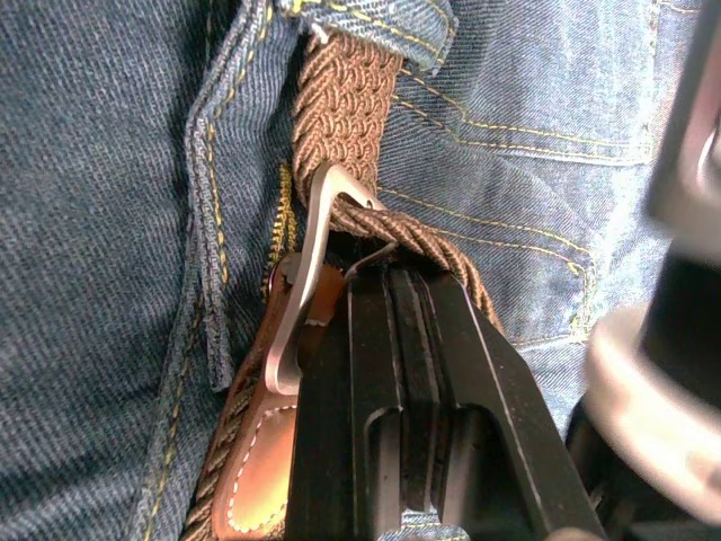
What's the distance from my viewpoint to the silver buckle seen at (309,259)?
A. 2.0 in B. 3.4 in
B
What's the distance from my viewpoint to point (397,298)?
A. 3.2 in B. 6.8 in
A
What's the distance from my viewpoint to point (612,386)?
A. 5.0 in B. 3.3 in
B
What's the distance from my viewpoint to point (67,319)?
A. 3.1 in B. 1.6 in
A
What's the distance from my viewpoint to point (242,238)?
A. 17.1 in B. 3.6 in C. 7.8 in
B
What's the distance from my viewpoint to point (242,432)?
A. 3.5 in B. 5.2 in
A
